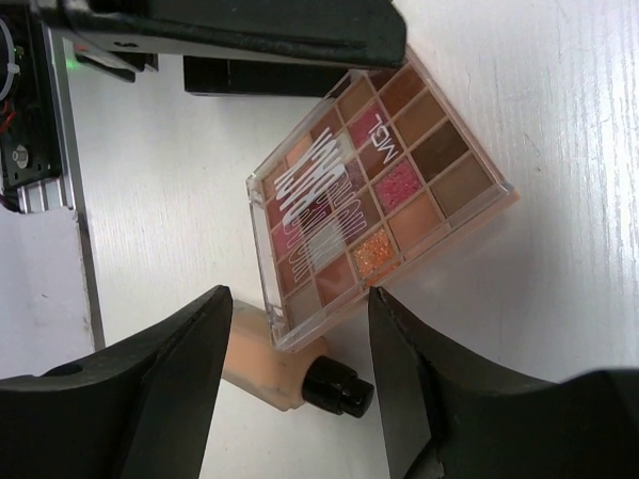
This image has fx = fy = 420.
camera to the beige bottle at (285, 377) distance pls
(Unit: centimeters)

Approx. 19.7 cm.

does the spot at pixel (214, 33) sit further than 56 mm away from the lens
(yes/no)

Yes.

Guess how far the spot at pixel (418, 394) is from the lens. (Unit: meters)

Approx. 0.078 m.

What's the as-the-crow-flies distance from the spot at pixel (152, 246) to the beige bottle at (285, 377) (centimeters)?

Approx. 14.6 cm.

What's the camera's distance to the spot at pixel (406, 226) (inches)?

Approx. 5.9 in.

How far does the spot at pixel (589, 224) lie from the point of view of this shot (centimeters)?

Approx. 15.6 cm.

